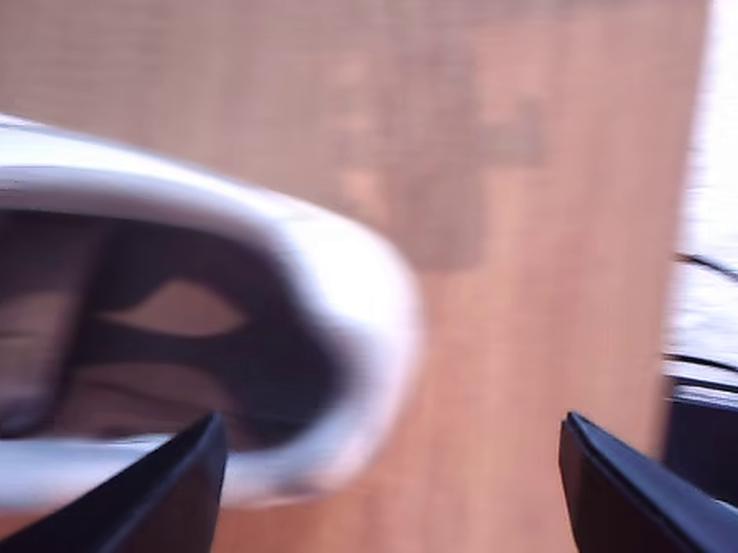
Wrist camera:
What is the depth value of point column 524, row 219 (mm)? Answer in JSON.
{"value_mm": 250}
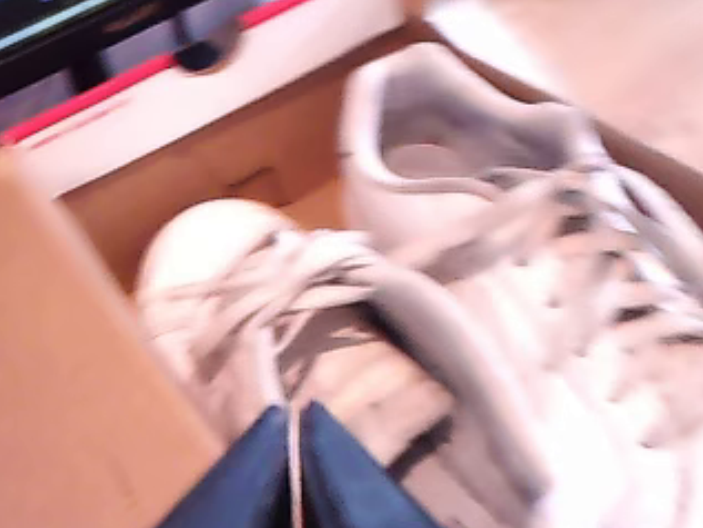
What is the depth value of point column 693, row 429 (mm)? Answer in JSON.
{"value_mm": 366}
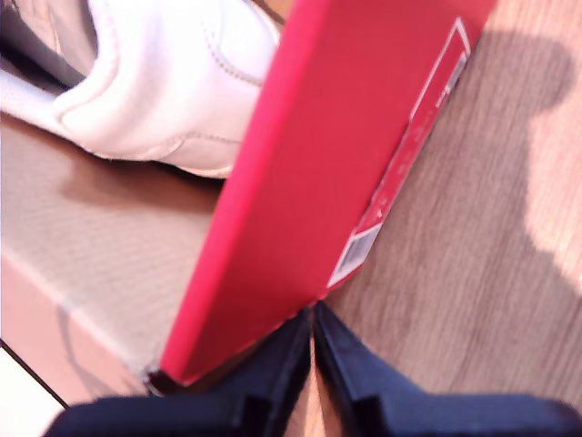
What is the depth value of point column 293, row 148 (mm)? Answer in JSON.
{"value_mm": 76}
